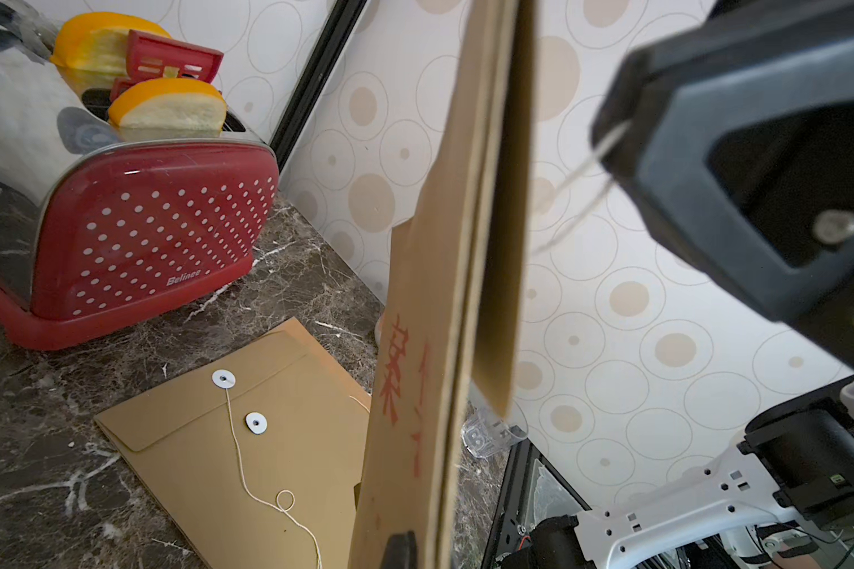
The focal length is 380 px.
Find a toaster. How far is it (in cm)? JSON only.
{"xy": [95, 223], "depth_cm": 28.5}
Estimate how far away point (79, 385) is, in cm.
34.4
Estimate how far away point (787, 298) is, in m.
0.094
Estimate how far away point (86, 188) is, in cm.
26.8
